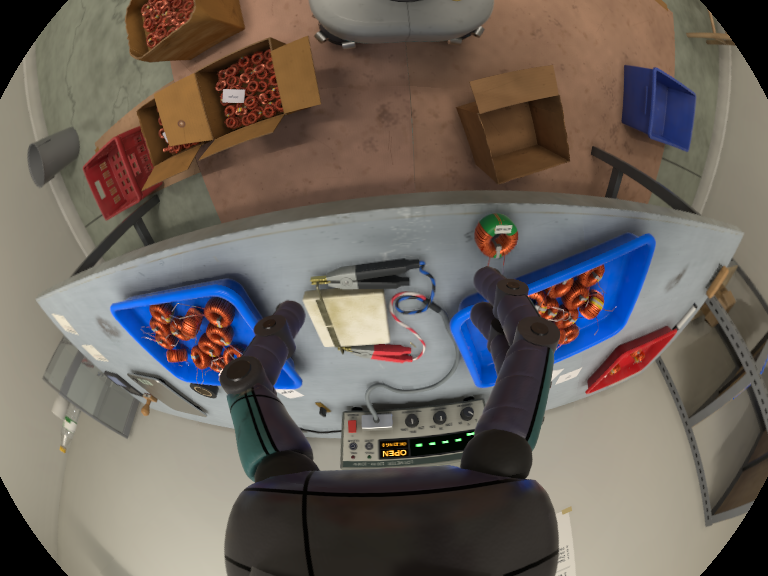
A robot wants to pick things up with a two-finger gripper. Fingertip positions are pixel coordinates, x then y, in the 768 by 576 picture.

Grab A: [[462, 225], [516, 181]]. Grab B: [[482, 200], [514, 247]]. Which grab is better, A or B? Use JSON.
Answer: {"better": "B", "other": "slips"}

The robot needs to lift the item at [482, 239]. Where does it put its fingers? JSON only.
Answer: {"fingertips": [[466, 249], [520, 212]]}

